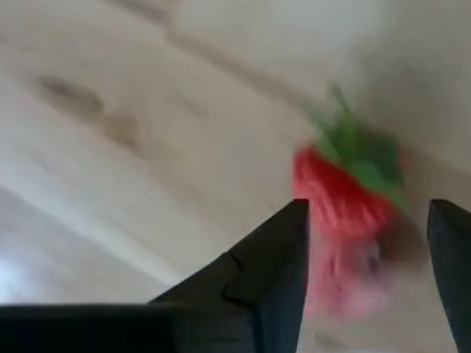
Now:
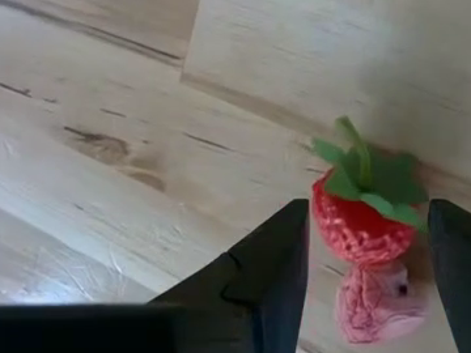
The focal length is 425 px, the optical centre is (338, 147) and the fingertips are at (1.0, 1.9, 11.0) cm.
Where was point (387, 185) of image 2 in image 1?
[369, 161]
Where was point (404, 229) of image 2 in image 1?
[382, 205]
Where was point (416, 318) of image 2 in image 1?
[383, 295]
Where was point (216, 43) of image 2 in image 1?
[209, 4]
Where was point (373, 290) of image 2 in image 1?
[344, 264]
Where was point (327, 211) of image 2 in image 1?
[308, 179]
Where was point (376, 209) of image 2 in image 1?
[356, 184]
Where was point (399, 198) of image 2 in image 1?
[380, 174]
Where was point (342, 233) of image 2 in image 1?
[320, 202]
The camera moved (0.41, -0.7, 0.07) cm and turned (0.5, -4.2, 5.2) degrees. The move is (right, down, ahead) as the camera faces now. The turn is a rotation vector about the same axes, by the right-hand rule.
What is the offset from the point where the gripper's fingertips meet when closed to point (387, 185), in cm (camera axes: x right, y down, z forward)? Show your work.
Same point in image 1: (369, 161)
Lens distortion: small
Without the rotation = (369, 161) rotated by (-0.5, 4.2, -5.2) degrees = (402, 161)
Disparity in y = 161 - 185 = -24 px
Pixels from centre = 161 - 147 = 14 px
Depth = (focal length * move down - pixels from centre * move ahead) / disparity = (425 * (-0.7) - 14 * 0.07) / (-24) = (-297.5 - 0.98) / (-24) = -298.48 / (-24) = 12.4 cm
Right of the camera = (x - centre x) * depth / focal length = (387 - 338) * 12.4 / 425 = 1.4 cm
Down from the camera = (y - centre y) * depth / focal length = (185 - 147) * 12.4 / 425 = 1.1 cm
From the fingertips = (right, down, depth) - fingertips = (1.4, 1.1, 12.4) - (1.0, 1.9, 11.0) = (0.4, -0.8, 1.4) cm
Between the fingers? no
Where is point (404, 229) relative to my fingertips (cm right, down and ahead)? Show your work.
Same point in image 1: (382, 205)
Lens distortion: small
Without the rotation = (382, 205) rotated by (-0.5, 4.2, -5.2) degrees = (419, 204)
Disparity in y = 204 - 229 = -25 px
Pixels from centre = 204 - 147 = 57 px
Depth = (focal length * move down - pixels from centre * move ahead) / disparity = (425 * (-0.7) - 57 * 0.07) / (-25) = (-297.5 - 3.99) / (-25) = -301.49 / (-25) = 12.1 cm
Right of the camera = (x - centre x) * depth / focal length = (404 - 338) * 12.1 / 425 = 1.9 cm
Down from the camera = (y - centre y) * depth / focal length = (229 - 147) * 12.1 / 425 = 2.3 cm
From the fingertips = (right, down, depth) - fingertips = (1.9, 2.3, 12.1) - (1.0, 1.9, 11.0) = (0.9, 0.4, 1.1) cm
Between the fingers? maybe
